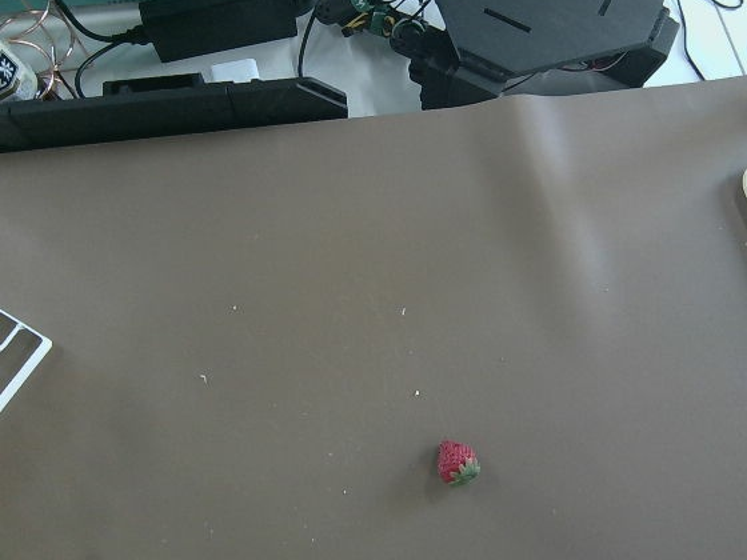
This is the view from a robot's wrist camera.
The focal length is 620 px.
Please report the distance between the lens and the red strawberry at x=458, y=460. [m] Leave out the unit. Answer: 0.487
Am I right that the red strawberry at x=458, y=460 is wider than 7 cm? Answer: nope
